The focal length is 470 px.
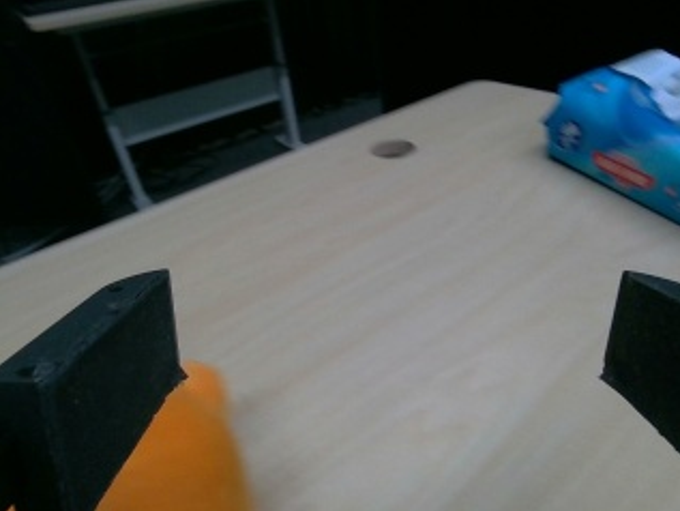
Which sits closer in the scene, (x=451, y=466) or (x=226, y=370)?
(x=451, y=466)

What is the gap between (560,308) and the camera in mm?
288

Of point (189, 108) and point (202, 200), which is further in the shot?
point (189, 108)

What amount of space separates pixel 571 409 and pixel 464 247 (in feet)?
0.481

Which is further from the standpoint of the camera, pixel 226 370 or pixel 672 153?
pixel 672 153

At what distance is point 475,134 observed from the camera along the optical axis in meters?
0.518

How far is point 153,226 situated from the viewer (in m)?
0.437

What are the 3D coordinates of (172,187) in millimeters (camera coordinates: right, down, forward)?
(-753, -305, 2113)

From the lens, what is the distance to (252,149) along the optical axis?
7.802 ft

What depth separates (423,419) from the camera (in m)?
0.238

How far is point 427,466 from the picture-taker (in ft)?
0.714

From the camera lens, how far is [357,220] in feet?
1.314

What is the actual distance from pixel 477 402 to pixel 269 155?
216.7cm

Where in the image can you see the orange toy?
(181, 449)

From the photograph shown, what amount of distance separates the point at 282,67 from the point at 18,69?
1.008 m

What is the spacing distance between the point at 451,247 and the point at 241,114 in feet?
7.531

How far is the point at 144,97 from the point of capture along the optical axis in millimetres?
1968

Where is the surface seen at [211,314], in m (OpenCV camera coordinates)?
(-0.089, 0.041, 0.326)
